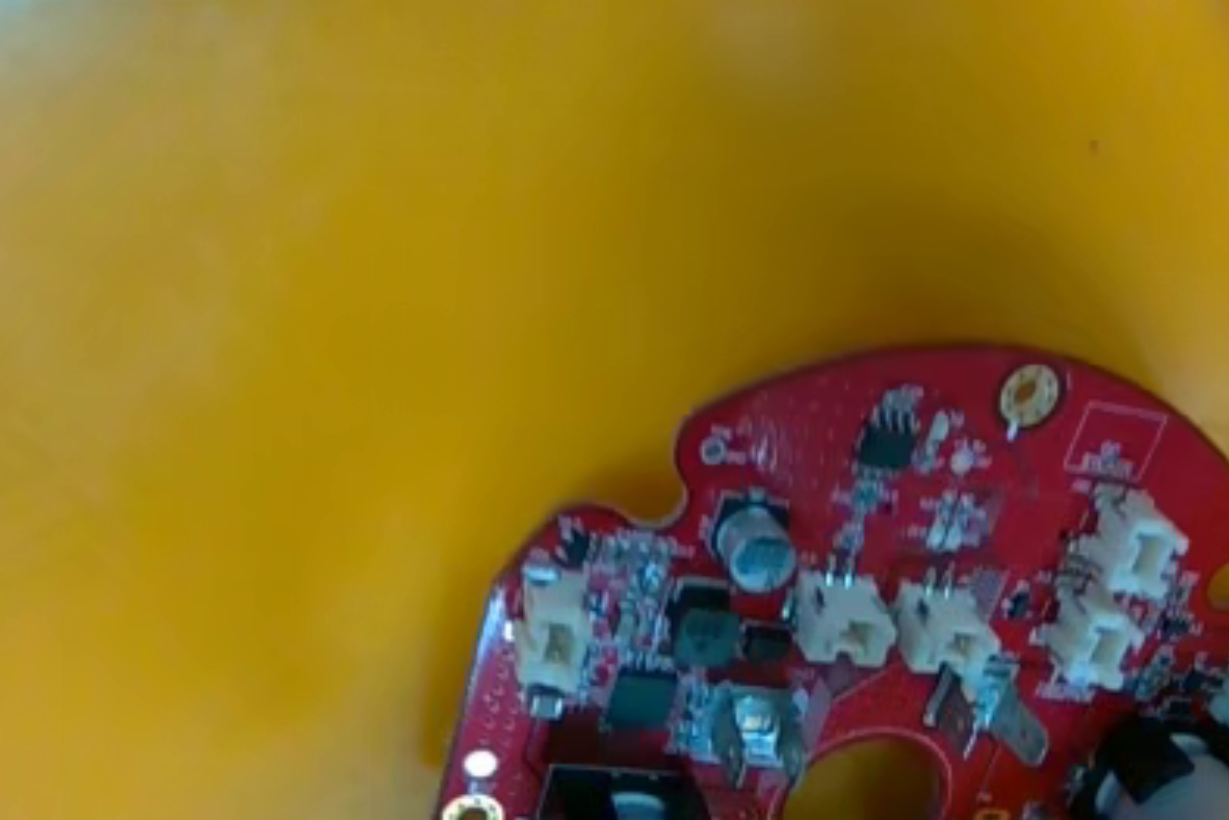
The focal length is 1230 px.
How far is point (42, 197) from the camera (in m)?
0.106
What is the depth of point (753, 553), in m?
0.112
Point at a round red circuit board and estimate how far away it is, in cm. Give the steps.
Location: (878, 693)
Opposite edges: (434, 811), (1213, 598)
Size in pixels = √((1213 − 434)² + (811 − 598)²) = 808 px
Actual size ≈ 8.5 cm
Distance = focal length × actual size ÷ size in pixels = 1230 × 8.5 ÷ 808 = 12.9 cm
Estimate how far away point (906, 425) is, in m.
0.115
